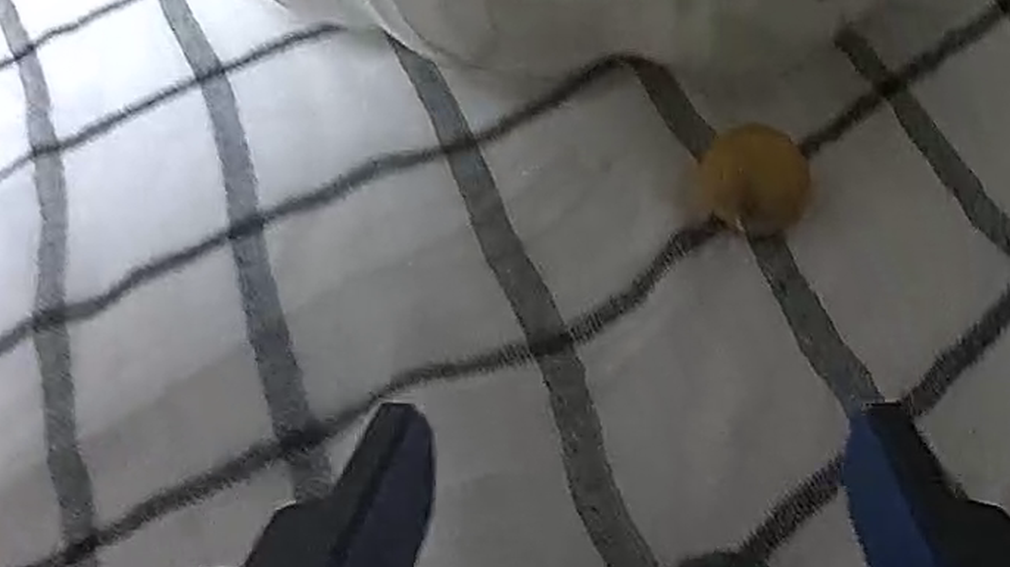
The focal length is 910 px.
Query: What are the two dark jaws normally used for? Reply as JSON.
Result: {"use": "gripping and picking up objects"}
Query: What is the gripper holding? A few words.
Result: Nothing, it's empty
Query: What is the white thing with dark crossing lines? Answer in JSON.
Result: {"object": "checked cloth"}
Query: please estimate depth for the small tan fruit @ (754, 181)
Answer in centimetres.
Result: It's roughly 17.9 cm from the lens.
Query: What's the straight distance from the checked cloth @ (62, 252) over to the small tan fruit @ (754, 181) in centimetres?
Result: I get 17.1 cm.
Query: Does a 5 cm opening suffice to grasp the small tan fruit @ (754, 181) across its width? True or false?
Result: true
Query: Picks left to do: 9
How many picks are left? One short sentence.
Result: There are 9 picks left to do.
